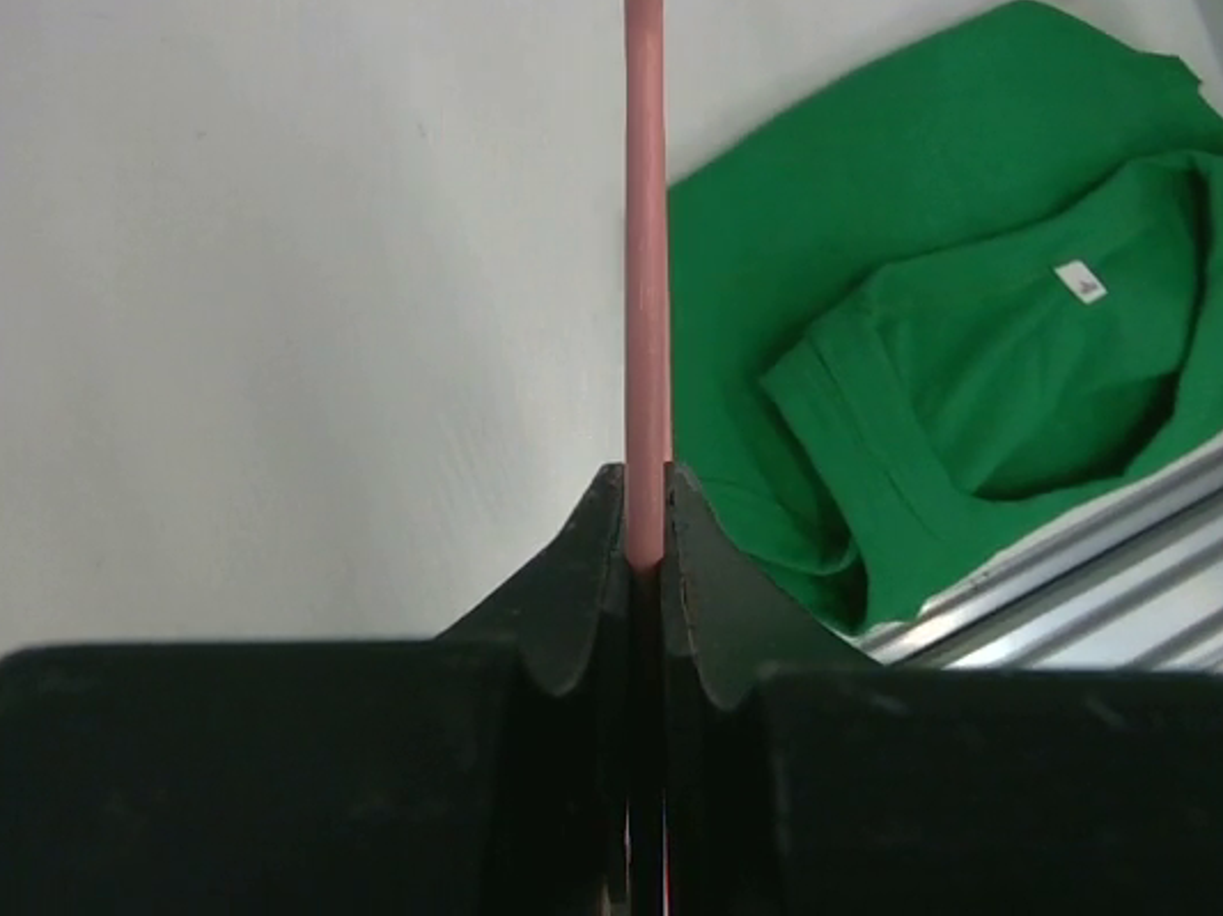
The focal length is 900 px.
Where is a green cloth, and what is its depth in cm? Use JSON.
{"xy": [900, 393], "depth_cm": 34.3}
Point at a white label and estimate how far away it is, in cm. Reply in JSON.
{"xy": [1079, 278], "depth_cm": 37.0}
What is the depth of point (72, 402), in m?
0.337
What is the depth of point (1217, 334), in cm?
39.7
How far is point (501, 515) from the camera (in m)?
0.366
